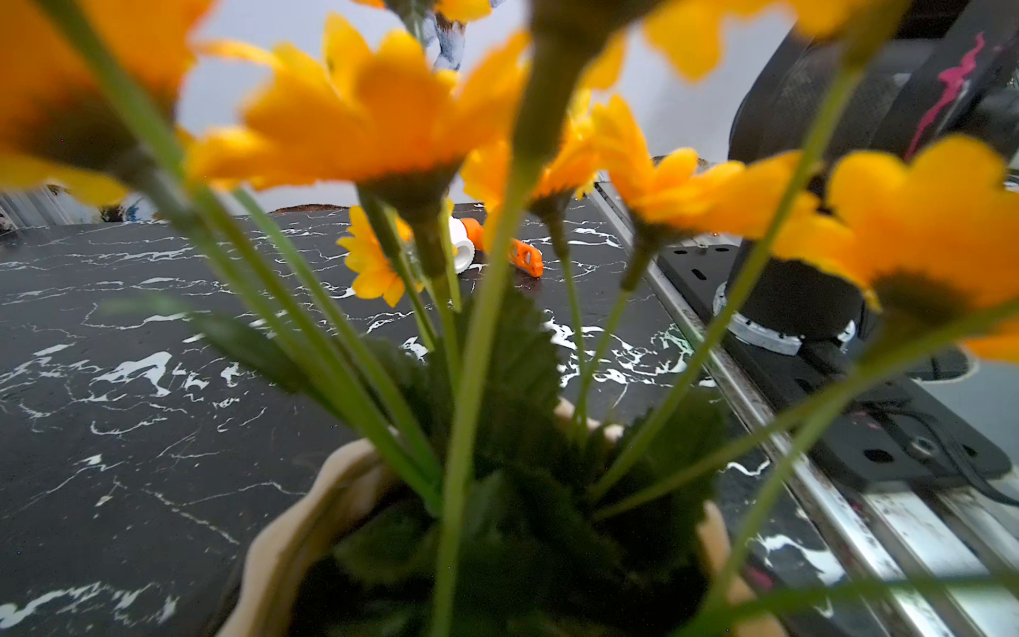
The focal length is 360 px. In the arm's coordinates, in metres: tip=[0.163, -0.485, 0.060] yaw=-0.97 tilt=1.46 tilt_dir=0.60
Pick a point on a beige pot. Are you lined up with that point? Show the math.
Beige pot: at (274, 587)
Going straight down, the gripper lands at: (499, 512)
Error right in the picture ≈ -0.044 m
Error up in the picture ≈ -0.021 m
Picture right, in the arm's axes = (cos(yaw), sin(yaw)) = (cos(-0.97), sin(-0.97)) = (0.565, -0.825)
Picture up, in the arm's axes = (-sin(yaw), cos(yaw)) = (0.825, 0.565)
Move = error right * picture right + error up * picture up = -0.044 * (0.565, -0.825) + (-0.021) * (0.825, 0.565) = (-0.042, 0.024) m
New position = tip + move = (0.163, -0.485) + (-0.042, 0.024) = (0.121, -0.461) m
Length of the move = sqrt((-0.042)^2 + 0.024^2) = 0.048 m
Lined up (within 0.02 m)? 0.048 >= 0.02, so no
